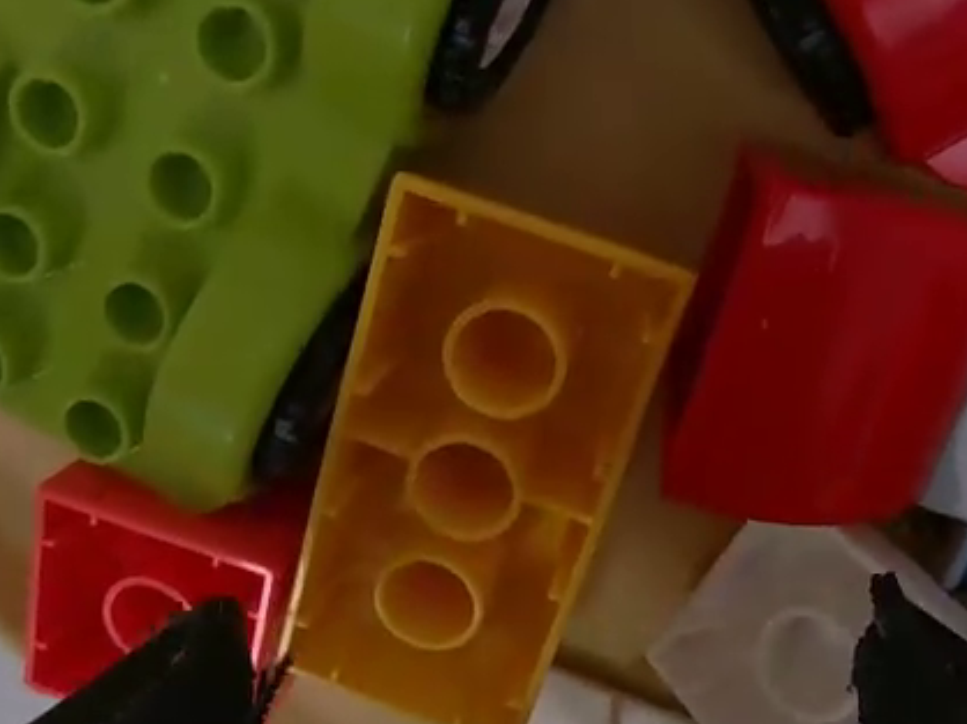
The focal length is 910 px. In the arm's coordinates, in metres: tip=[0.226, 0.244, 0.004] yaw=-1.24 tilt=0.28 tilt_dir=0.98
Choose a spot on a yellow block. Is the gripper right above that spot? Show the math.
Yellow block: at (468, 484)
Going straight down, the gripper lands at: (561, 609)
Gap right in the picture ~ -0.011 m
Gap up in the picture ~ 0.013 m
Picture right, in the arm's axes = (cos(yaw), sin(yaw)) = (cos(-1.24), sin(-1.24)) = (0.325, -0.946)
Picture up, in the arm's axes = (-sin(yaw), cos(yaw)) = (0.946, 0.325)
Move = gap right * picture right + gap up * picture up = -0.011 * (0.325, -0.946) + 0.013 * (0.946, 0.325) = (0.009, 0.015) m
New position = tip + move = (0.226, 0.244) + (0.009, 0.015) = (0.235, 0.259) m
Distance to move = sqrt(0.009**2 + 0.015**2) = 0.017 m
Lined up (within 0.02 m)? 0.017 < 0.02, so yes
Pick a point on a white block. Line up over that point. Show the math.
White block: at (780, 665)
Going straight down, the gripper lands at: (561, 609)
Gap right in the picture ~ 0.026 m
Gap up in the picture ~ -0.009 m
Picture right, in the arm's axes = (cos(yaw), sin(yaw)) = (cos(-1.24), sin(-1.24)) = (0.325, -0.946)
Picture up, in the arm's axes = (-sin(yaw), cos(yaw)) = (0.946, 0.325)
Move = gap right * picture right + gap up * picture up = 0.026 * (0.325, -0.946) + (-0.009) * (0.946, 0.325) = (0.000, -0.028) m
New position = tip + move = (0.226, 0.244) + (0.000, -0.028) = (0.226, 0.216) m
Distance to move = sqrt(0.000**2 + (-0.028)**2) = 0.028 m
Lined up already (within 0.02 m)? 0.028 >= 0.02, so no
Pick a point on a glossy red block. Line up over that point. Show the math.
Glossy red block: at (838, 341)
Going straight down, the gripper lands at: (561, 609)
Gap right in the picture ~ 0.027 m
Gap up in the picture ~ 0.033 m
Picture right, in the arm's axes = (cos(yaw), sin(yaw)) = (cos(-1.24), sin(-1.24)) = (0.325, -0.946)
Picture up, in the arm's axes = (-sin(yaw), cos(yaw)) = (0.946, 0.325)
Move = gap right * picture right + gap up * picture up = 0.027 * (0.325, -0.946) + 0.033 * (0.946, 0.325) = (0.040, -0.015) m
New position = tip + move = (0.226, 0.244) + (0.040, -0.015) = (0.266, 0.229) m
Distance to move = sqrt(0.040**2 + (-0.015)**2) = 0.043 m
Lined up already (within 0.02 m)? 0.043 >= 0.02, so no
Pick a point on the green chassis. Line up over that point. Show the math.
Green chassis: at (181, 107)
Going straight down, the gripper lands at: (561, 609)
Gap right in the picture ~ -0.043 m
Gap up in the picture ~ 0.056 m
Picture right, in the arm's axes = (cos(yaw), sin(yaw)) = (cos(-1.24), sin(-1.24)) = (0.325, -0.946)
Picture up, in the arm's axes = (-sin(yaw), cos(yaw)) = (0.946, 0.325)
Move = gap right * picture right + gap up * picture up = -0.043 * (0.325, -0.946) + 0.056 * (0.946, 0.325) = (0.039, 0.059) m
New position = tip + move = (0.226, 0.244) + (0.039, 0.059) = (0.265, 0.303) m
Distance to move = sqrt(0.039**2 + 0.059**2) = 0.071 m
Lined up already (within 0.02 m)? 0.071 >= 0.02, so no
